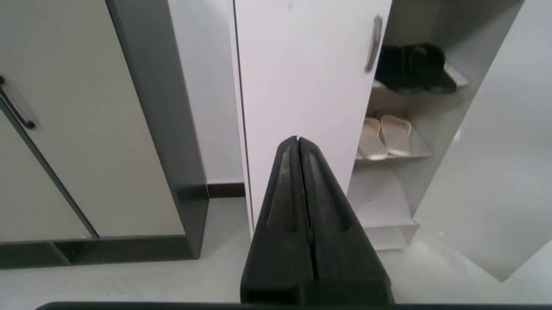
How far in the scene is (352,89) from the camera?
513 millimetres

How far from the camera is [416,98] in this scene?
2.569 feet

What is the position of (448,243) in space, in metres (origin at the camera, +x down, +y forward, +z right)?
(0.219, 0.725, 0.448)

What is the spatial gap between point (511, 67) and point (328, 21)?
1.129 ft

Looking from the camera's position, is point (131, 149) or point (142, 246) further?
point (142, 246)

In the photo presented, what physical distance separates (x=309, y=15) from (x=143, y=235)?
2.209 feet

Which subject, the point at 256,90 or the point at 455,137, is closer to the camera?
the point at 256,90

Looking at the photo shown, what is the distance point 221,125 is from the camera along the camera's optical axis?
86.2cm

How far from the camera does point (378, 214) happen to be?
81.7 centimetres

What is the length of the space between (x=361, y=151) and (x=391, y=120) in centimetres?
14.6

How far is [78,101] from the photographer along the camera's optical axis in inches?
19.37

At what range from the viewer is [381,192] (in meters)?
0.876

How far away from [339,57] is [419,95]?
1.352ft

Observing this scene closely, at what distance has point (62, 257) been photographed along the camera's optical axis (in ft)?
2.612

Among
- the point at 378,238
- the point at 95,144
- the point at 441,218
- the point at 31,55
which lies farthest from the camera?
the point at 378,238

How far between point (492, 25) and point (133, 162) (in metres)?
0.748

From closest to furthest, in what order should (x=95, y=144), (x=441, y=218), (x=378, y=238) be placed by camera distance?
(x=95, y=144) < (x=441, y=218) < (x=378, y=238)

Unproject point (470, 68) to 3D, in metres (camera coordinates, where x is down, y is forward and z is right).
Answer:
(-0.186, 0.572, 0.398)

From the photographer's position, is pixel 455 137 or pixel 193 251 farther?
pixel 193 251

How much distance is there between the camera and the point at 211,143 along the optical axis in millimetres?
902

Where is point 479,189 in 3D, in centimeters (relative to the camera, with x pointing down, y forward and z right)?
(6.8, 61.4, 44.8)

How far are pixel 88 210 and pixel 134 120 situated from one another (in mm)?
311

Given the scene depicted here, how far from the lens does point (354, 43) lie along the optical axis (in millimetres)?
459
